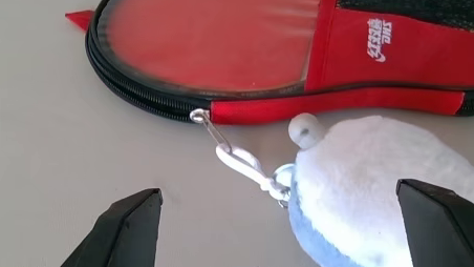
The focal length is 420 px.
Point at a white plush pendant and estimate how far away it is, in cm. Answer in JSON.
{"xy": [339, 186], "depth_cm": 16.6}
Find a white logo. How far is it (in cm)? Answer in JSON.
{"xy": [379, 28], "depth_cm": 27.9}
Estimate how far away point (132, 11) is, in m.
0.308
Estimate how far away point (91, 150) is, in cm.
24.8
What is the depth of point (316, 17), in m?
0.300
